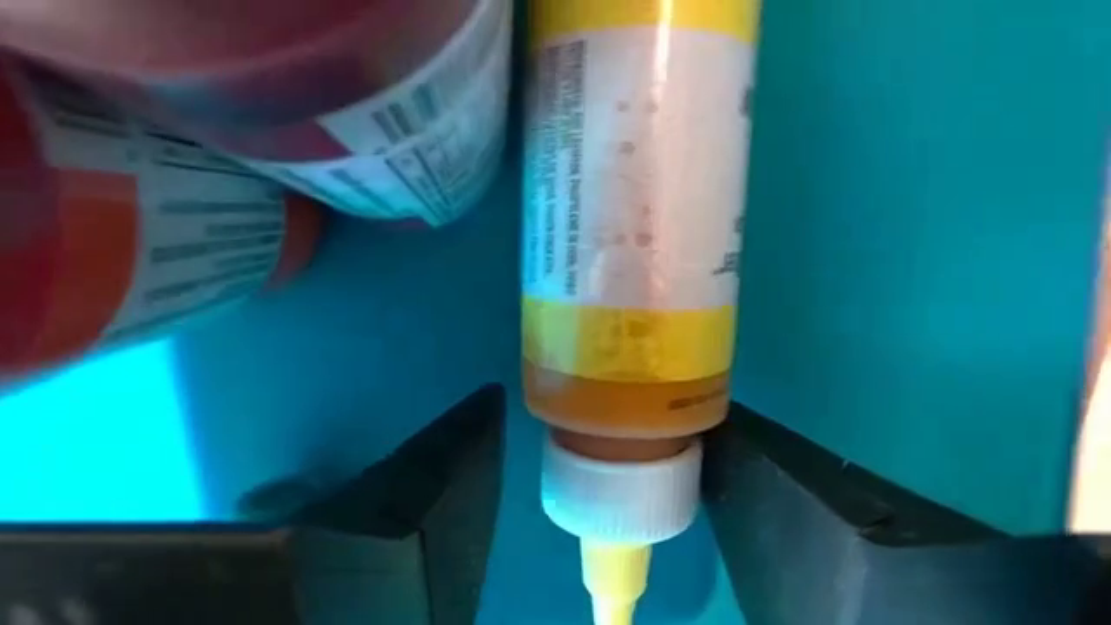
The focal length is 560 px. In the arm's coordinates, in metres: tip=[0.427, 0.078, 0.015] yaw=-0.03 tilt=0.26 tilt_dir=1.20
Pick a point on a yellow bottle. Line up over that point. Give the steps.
Yellow bottle: at (643, 61)
Where the gripper would land: (611, 415)
Gap right in the picture: about -0.002 m
Gap up in the picture: about 0.055 m
Picture right, in the arm's axes = (cos(yaw), sin(yaw)) = (cos(-0.03), sin(-0.03)) = (1.000, -0.030)
Picture up, in the arm's axes = (-sin(yaw), cos(yaw)) = (0.030, 1.000)
Move = gap right * picture right + gap up * picture up = -0.002 * (1.000, -0.030) + 0.055 * (0.030, 1.000) = (0.000, 0.055) m
Goal = tip + move = (0.427, 0.078) + (0.000, 0.055) = (0.427, 0.133) m
Distance to move = sqrt(0.000^2 + 0.055^2) = 0.055 m
Already lined up (within 0.02 m)? 0.055 >= 0.02, so no
